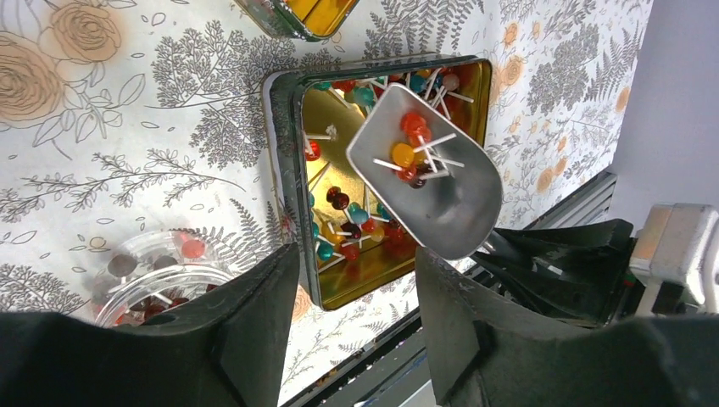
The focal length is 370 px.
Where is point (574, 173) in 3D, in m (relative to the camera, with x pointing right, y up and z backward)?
(0.342, 0.055, -0.580)

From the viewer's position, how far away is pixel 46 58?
17.3 centimetres

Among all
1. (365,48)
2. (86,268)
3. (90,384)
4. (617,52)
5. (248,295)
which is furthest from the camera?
(617,52)

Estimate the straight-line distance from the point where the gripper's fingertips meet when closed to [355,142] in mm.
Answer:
78

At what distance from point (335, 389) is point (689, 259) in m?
0.36

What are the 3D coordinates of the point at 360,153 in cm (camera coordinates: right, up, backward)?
(0.0, 3.1, -21.1)

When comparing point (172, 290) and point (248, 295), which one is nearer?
point (248, 295)

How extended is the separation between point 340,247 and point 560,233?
0.18 meters

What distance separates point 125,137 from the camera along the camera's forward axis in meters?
0.20

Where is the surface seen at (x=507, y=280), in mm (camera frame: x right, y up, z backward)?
(123, -61, -305)

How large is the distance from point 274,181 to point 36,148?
133 mm

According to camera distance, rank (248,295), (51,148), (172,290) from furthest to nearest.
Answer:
(172,290) > (51,148) > (248,295)

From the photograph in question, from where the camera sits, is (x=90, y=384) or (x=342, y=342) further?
(x=342, y=342)

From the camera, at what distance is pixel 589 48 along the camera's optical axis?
1.538 feet

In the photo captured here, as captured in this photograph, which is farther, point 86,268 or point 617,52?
point 617,52

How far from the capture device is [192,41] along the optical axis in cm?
20.5

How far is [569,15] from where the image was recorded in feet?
1.36

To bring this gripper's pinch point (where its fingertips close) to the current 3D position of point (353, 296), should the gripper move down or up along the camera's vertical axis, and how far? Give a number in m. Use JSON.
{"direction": "down", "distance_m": 0.052}

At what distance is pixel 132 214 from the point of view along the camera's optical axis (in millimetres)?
221

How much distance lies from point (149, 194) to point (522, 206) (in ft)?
1.53

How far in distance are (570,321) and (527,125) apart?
0.921 feet

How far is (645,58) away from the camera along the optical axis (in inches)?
22.57

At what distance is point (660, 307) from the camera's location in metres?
0.18

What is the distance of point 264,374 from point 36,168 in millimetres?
183

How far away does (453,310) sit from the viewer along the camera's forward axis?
0.273ft

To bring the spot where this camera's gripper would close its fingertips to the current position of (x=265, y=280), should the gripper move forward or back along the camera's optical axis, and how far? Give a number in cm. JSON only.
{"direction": "back", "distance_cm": 4.7}

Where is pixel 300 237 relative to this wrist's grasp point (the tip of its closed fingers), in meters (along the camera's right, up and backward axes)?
(-0.039, -0.002, -0.101)
